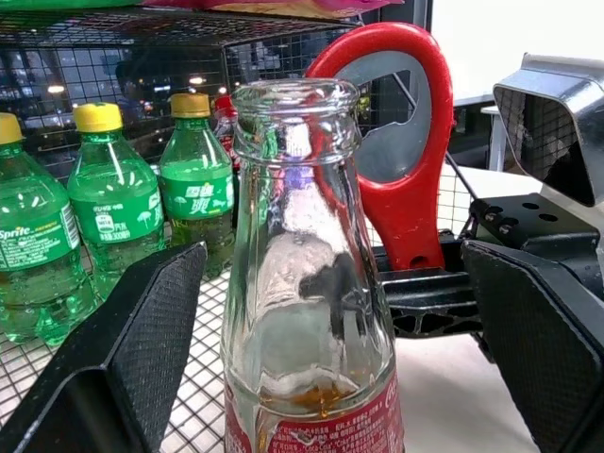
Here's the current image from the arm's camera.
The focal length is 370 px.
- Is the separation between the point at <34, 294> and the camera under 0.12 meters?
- No
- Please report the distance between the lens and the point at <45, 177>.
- 24.9 centimeters
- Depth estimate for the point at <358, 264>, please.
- 9.7 centimeters
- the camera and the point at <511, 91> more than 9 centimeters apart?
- Yes
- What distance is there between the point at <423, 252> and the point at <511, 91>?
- 6.3 centimeters
